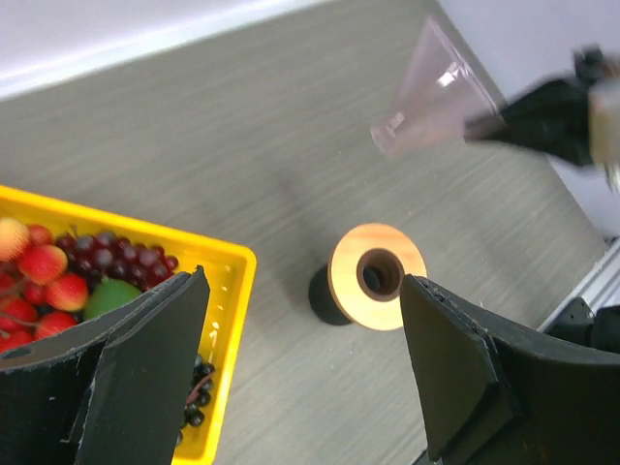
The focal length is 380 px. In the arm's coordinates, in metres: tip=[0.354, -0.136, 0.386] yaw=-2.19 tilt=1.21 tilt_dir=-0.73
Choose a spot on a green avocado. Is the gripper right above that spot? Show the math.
Green avocado: pixel (112, 293)
Going straight down, the gripper lands at: (219, 334)
Gap right in the picture ≈ -0.116 m
Gap up in the picture ≈ 0.034 m
Picture right, in the arm's axes = (cos(yaw), sin(yaw)) = (cos(-2.19), sin(-2.19)) = (-0.580, -0.814)
Picture up, in the arm's axes = (-sin(yaw), cos(yaw)) = (0.814, -0.580)
Move = gap right * picture right + gap up * picture up = -0.116 * (-0.580, -0.814) + 0.034 * (0.814, -0.580) = (0.095, 0.075) m
Goal = tip + move = (0.354, -0.136) + (0.095, 0.075) = (0.449, -0.061) m
Length of the move = sqrt(0.095^2 + 0.075^2) = 0.121 m
Lined up (within 0.02 m)? 0.121 >= 0.02, so no
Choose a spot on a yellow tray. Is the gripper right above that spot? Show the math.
Yellow tray: pixel (229, 263)
Going straight down, the gripper lands at: (219, 334)
Gap right in the picture ≈ 0.005 m
Gap up in the picture ≈ 0.091 m
Picture right, in the arm's axes = (cos(yaw), sin(yaw)) = (cos(-2.19), sin(-2.19)) = (-0.580, -0.814)
Picture up, in the arm's axes = (-sin(yaw), cos(yaw)) = (0.814, -0.580)
Move = gap right * picture right + gap up * picture up = 0.005 * (-0.580, -0.814) + 0.091 * (0.814, -0.580) = (0.071, -0.057) m
Goal = tip + move = (0.354, -0.136) + (0.071, -0.057) = (0.425, -0.193) m
Length of the move = sqrt(0.071^2 + (-0.057)^2) = 0.091 m
Lined up (within 0.02 m)? 0.091 >= 0.02, so no
